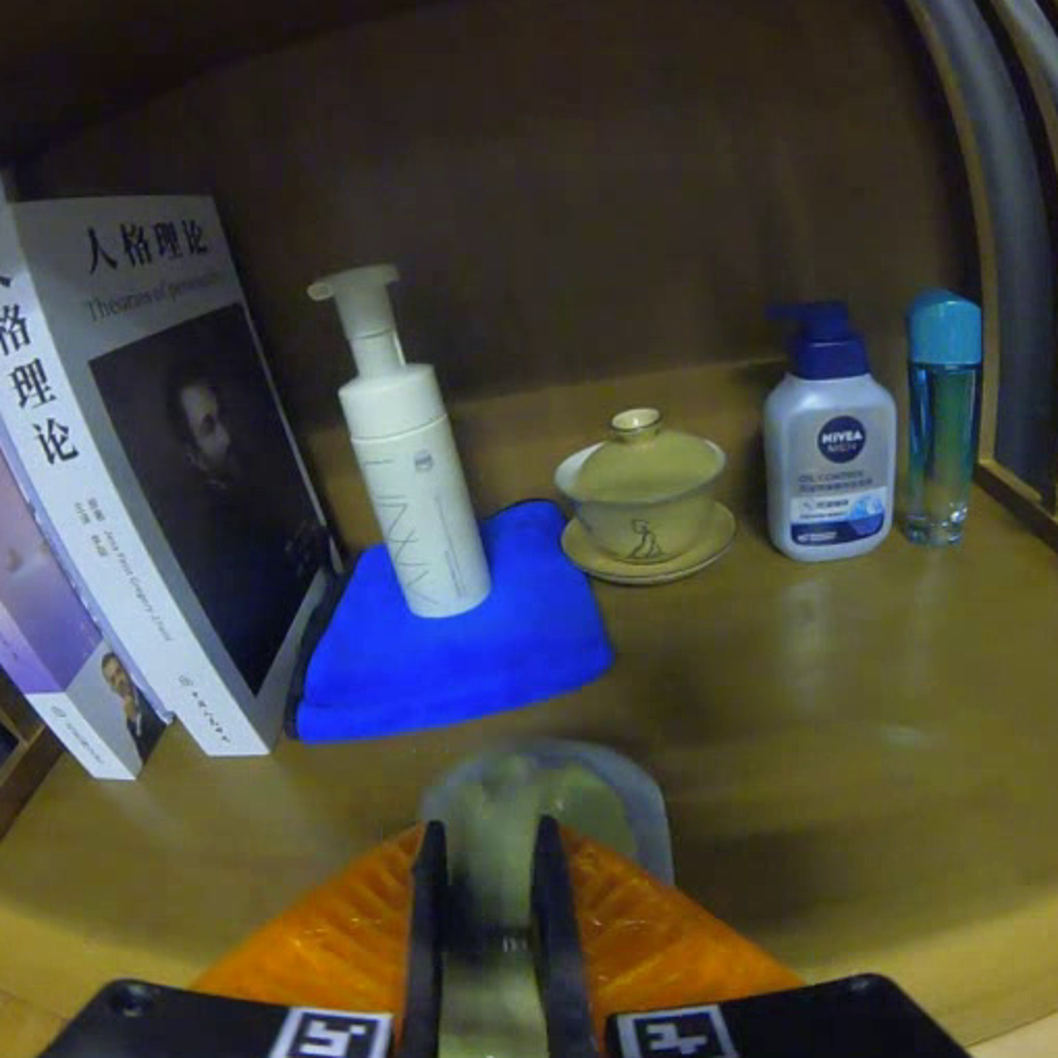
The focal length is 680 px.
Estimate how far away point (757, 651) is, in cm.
26.6
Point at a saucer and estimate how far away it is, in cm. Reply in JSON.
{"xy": [578, 543], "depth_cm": 33.9}
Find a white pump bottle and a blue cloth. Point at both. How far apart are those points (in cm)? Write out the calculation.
White pump bottle: pixel (393, 408), depth ~ 26.5 cm
Blue cloth: pixel (404, 674), depth ~ 26.8 cm
Offset in the image plane ~ 12.2 cm
Depth offset = 26.8 - 26.5 = 0.3 cm
Straight-line distance = sqrt(offset in the image plane**2 + depth offset**2) = sqrt(12.2**2 + 0.3**2) = 12.2 cm
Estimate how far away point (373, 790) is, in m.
0.242
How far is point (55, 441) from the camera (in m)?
0.192
